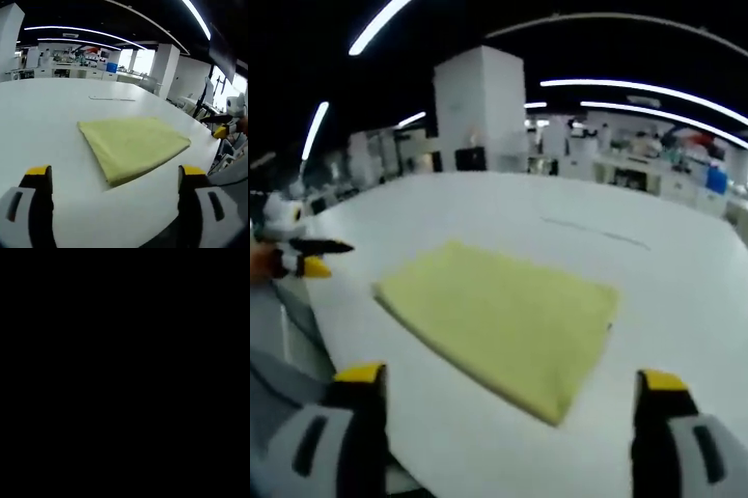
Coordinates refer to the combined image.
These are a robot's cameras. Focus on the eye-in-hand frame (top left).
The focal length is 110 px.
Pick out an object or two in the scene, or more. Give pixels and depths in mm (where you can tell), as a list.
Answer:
- yellow garment (133, 145): 303 mm
- cable (237, 182)
- white table (11, 124)

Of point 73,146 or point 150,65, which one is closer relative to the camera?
point 73,146

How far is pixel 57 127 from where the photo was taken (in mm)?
275

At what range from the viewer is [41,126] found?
0.256 m

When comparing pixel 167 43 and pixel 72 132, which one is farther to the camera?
pixel 167 43

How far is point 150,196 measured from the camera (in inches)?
6.97

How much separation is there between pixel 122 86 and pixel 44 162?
98.5 cm

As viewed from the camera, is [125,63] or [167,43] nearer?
[167,43]

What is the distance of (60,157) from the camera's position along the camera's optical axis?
0.652 feet

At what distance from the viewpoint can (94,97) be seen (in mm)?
568

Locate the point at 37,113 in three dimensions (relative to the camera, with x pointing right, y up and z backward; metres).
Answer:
(-0.305, 0.035, -0.297)

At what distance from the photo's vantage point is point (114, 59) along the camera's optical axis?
6.398 metres

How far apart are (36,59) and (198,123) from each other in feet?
8.953

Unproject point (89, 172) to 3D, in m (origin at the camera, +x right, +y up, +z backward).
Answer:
(-0.067, -0.097, -0.192)

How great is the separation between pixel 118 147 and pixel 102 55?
18.882 feet

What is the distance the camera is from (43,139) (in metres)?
0.220

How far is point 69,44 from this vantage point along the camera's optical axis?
4.763m

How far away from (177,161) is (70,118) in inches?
14.51
